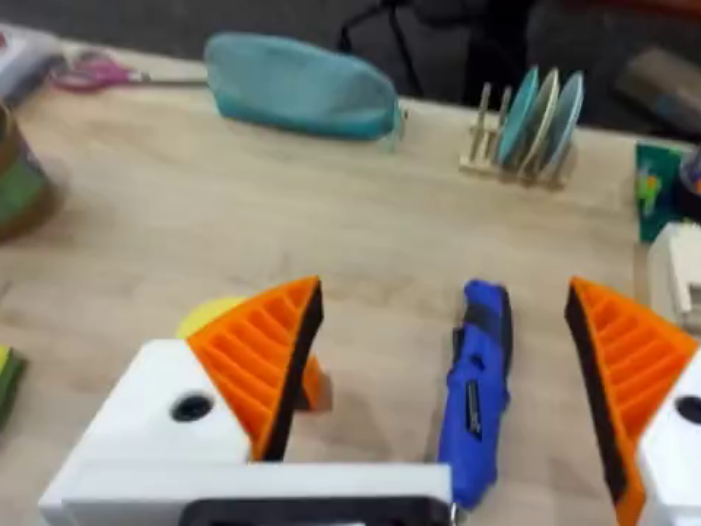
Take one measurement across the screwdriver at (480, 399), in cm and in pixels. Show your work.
True size ≈ 5.0 cm
Endpoints: (448, 395), (506, 403)
Apparent size = sqrt((506 - 448)^2 + (403 - 395)^2) = 59 px
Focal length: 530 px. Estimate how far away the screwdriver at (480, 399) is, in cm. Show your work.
Distance = focal length * true size / apparent size = 530 * 5.0 / 59 = 44.9 cm
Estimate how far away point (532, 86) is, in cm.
56.2
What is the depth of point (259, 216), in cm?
58.8
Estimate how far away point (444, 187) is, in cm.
62.7
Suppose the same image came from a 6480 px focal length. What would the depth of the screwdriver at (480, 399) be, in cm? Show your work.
Distance = focal length * true size / apparent size = 6480 * 5.0 / 59 = 549.2 cm
